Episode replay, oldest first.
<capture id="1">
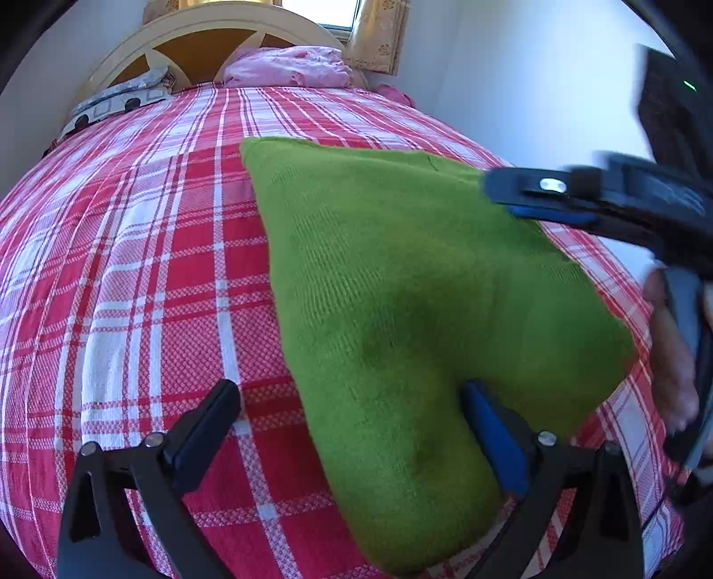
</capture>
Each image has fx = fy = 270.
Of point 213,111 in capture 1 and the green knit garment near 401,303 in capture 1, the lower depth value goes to the green knit garment near 401,303 in capture 1.
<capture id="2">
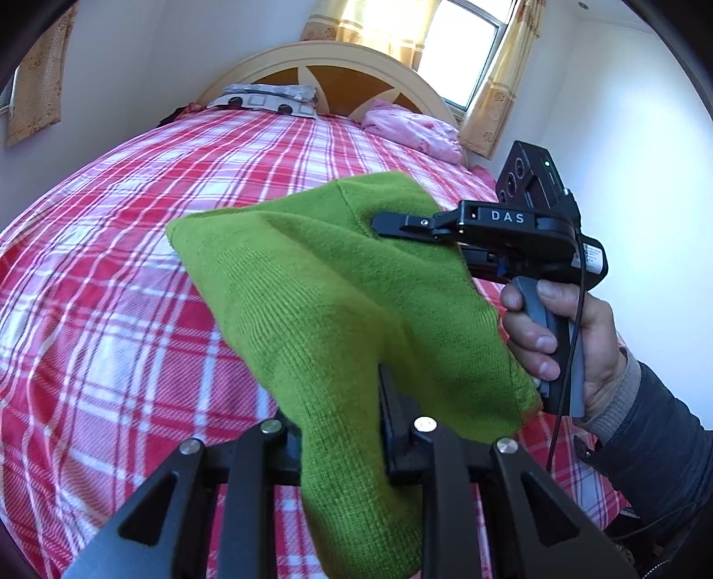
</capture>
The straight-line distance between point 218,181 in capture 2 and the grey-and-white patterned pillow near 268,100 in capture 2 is one hundred fourteen centimetres.
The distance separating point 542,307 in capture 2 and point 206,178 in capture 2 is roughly fifty centimetres.
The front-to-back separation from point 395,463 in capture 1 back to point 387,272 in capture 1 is three centimetres.
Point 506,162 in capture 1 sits fifty centimetres from the camera.
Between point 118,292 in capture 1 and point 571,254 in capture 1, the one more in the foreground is point 118,292 in capture 1.
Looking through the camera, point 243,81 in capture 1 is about seventy-nine centimetres away.
